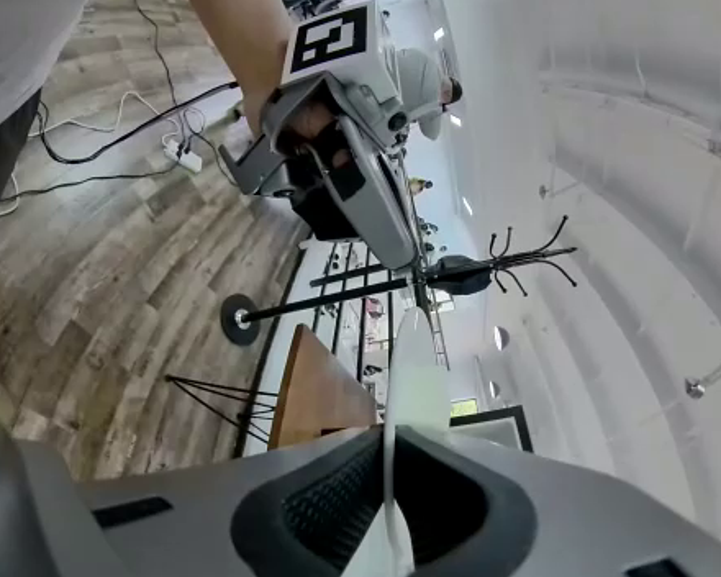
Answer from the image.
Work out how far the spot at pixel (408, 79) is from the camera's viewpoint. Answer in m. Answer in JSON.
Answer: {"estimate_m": 1.5}
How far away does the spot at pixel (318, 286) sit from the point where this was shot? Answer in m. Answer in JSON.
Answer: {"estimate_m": 2.2}
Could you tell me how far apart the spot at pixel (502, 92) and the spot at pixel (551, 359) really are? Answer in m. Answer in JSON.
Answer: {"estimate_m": 4.9}
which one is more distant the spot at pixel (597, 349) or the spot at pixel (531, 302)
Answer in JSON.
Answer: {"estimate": "spot at pixel (531, 302)"}
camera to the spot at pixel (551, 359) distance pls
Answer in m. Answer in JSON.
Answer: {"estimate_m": 3.9}
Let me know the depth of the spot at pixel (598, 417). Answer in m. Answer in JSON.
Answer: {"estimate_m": 2.9}
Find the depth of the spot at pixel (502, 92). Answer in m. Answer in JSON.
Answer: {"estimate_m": 3.0}
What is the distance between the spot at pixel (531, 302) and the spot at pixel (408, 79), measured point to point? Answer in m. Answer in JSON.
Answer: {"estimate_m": 4.9}
